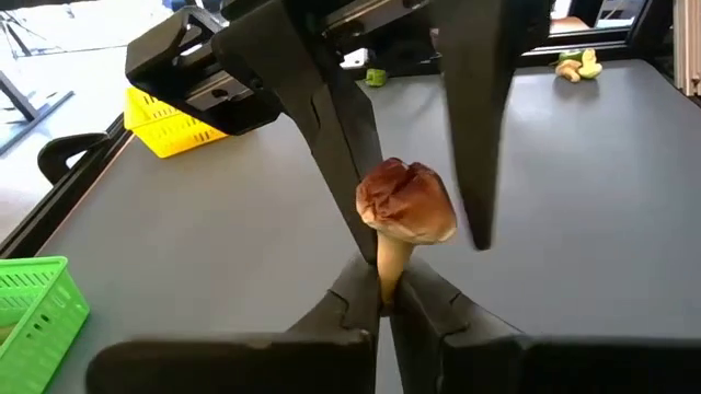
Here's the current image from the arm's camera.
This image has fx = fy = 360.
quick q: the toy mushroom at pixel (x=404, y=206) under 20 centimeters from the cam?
yes

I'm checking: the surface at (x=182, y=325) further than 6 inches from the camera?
yes

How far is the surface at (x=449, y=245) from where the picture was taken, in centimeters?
About 30.5 centimeters.

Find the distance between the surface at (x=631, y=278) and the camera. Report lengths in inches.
Estimated at 10.5 inches.

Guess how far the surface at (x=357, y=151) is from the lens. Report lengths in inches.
4.0 inches or so.

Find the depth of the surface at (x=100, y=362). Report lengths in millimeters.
Roughly 35 millimeters from the viewpoint.

